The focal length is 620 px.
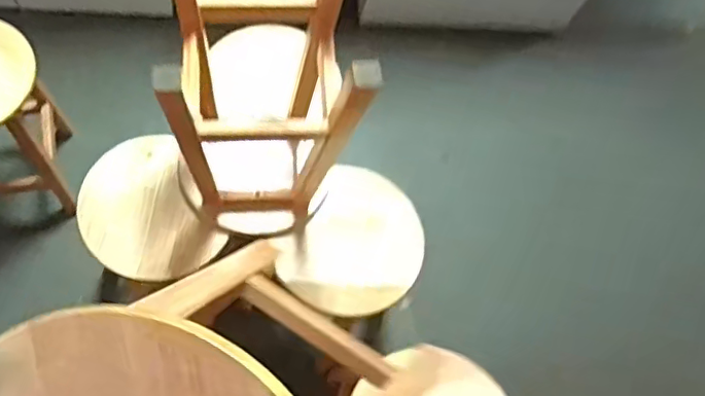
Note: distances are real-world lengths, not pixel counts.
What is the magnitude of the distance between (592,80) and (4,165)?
1528 mm

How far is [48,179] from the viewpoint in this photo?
1.293 meters

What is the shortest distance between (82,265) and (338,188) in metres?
0.737

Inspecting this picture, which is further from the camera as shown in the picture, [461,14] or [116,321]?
[461,14]

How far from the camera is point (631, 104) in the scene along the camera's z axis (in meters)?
1.747

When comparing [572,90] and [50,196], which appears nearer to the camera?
[50,196]

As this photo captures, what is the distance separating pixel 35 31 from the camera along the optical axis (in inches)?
68.27

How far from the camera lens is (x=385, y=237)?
1.119 meters

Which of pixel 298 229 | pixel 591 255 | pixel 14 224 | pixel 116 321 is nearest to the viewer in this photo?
pixel 116 321

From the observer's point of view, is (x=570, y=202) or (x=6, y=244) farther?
(x=570, y=202)

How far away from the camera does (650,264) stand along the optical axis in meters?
1.699

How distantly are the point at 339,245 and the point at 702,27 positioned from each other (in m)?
1.701

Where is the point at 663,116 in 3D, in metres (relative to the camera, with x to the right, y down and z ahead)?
(0.767, -0.201, 1.711)

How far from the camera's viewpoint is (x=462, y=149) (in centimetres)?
185.5

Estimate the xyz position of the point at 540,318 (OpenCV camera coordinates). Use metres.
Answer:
(0.501, 0.332, 1.775)

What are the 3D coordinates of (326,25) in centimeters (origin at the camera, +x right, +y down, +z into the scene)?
(-4.2, -25.1, 91.1)

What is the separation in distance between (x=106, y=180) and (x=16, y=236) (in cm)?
55.6

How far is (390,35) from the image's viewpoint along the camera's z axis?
6.359 ft

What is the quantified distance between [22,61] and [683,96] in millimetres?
1563

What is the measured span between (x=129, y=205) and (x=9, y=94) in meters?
0.356

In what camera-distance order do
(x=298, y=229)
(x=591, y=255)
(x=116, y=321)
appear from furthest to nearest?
1. (x=591, y=255)
2. (x=298, y=229)
3. (x=116, y=321)

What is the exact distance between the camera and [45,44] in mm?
1784

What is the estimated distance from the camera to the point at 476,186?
185.2 cm
